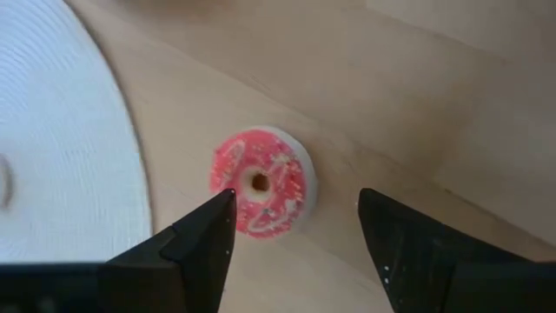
1. Which way is the small red-pink donut at pixel (259, 182) from the gripper, left or right?
Left.
2. Along the gripper's pointing direction, would the small red-pink donut at pixel (259, 182) lie beyond a 3 cm advance? (yes/no)
No.
